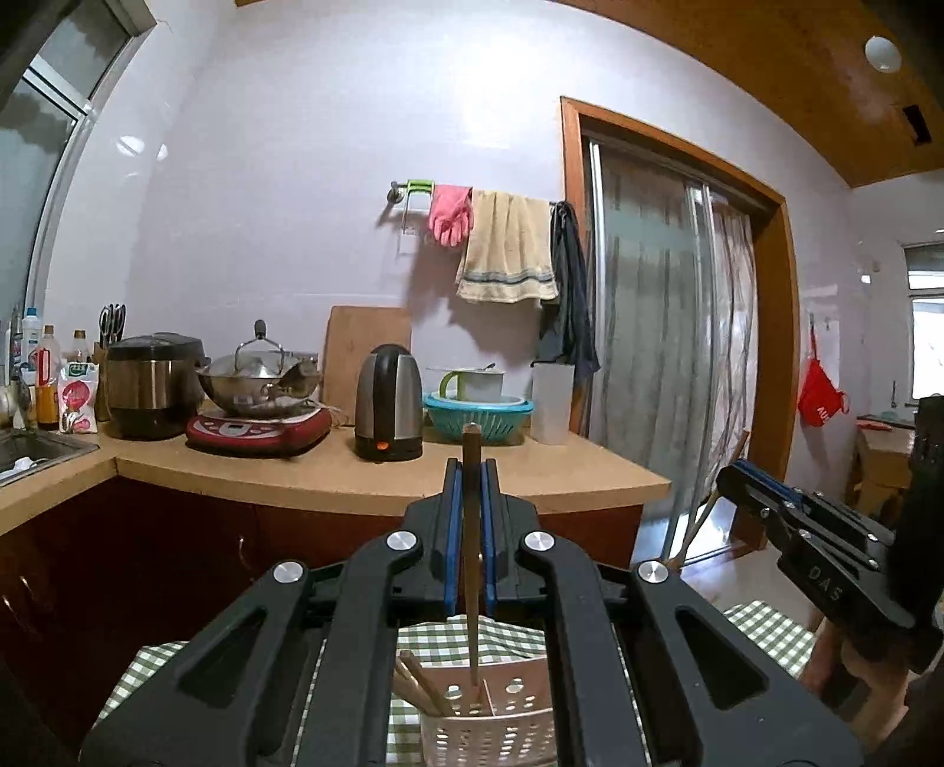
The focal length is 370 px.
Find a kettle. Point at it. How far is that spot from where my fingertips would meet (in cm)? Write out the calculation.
Where the fingertips would meet: at (470, 476), depth ≈ 13.1 cm
Kettle: at (388, 413), depth ≈ 68.4 cm
Forward = object depth - fingertip depth = 68.4 - 13.1 = 55.3 cm
Right of the fingertips ≈ -15.9 cm
Down from the fingertips ≈ 2.8 cm
Distance = √(forward² + right² + down²) = √(55.3² + (-15.9)² + 2.8²) = 57.6 cm
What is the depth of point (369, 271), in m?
1.053
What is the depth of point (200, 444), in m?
0.589
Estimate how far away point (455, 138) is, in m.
1.061
